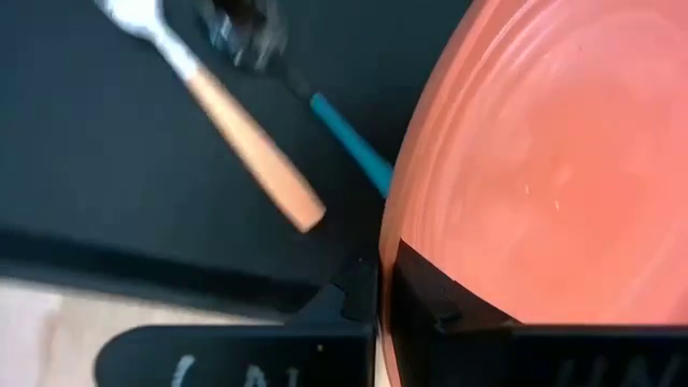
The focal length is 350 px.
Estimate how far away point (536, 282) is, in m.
0.169
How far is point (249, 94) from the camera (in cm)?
20.8
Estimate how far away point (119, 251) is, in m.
0.197
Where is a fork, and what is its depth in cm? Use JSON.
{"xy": [137, 16], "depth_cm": 18.5}
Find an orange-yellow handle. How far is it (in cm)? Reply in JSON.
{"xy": [281, 178], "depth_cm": 21.5}
